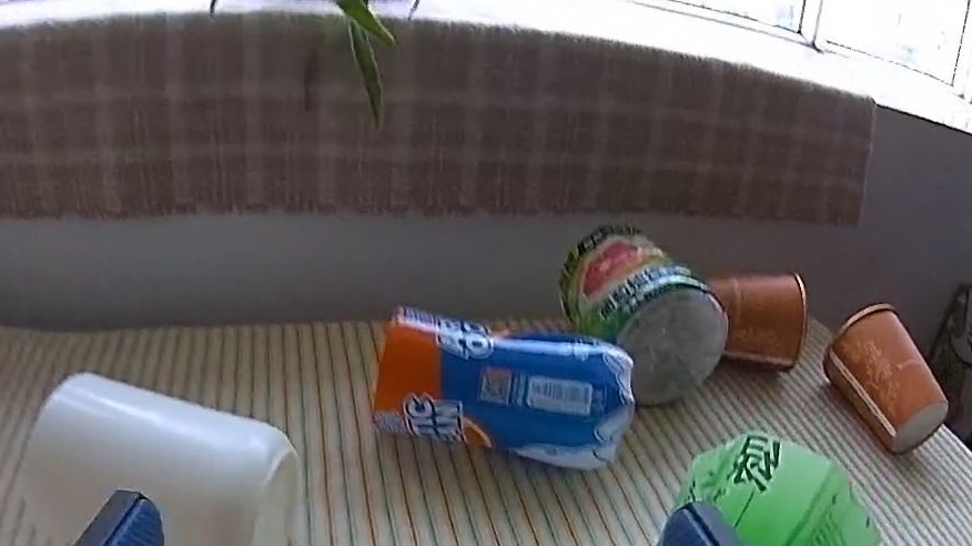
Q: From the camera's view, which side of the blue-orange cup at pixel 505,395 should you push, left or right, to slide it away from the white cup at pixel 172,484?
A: Left
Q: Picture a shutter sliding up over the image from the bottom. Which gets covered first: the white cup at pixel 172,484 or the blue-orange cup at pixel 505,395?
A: The white cup
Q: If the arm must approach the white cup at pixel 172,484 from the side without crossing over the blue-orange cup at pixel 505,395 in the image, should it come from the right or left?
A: Left
